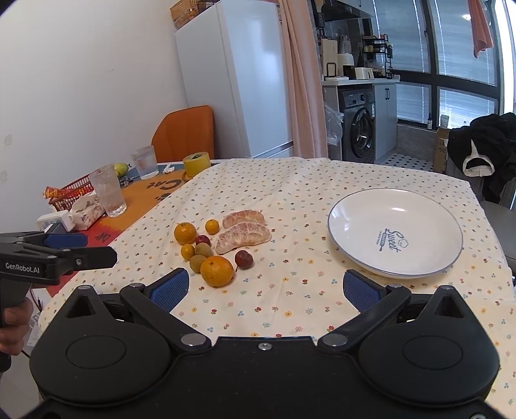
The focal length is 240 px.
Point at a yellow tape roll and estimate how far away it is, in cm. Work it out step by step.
Pixel: (196, 162)
Edges: (184, 168), (210, 159)
Size in the image = sqrt((210 - 184)^2 + (168 - 159)^2) = 28 px
Physical size: about 7.9 cm
Distance from the camera = focal length * physical size / size in the image = 240 * 7.9 / 28 = 67.7 cm
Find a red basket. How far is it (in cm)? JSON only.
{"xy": [81, 187], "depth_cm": 58.5}
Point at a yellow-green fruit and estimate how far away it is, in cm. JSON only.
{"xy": [203, 249], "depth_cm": 34.8}
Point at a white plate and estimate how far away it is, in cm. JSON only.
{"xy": [396, 233], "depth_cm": 33.1}
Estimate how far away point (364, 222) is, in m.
0.360
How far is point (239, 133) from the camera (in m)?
1.142
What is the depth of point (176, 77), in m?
1.251
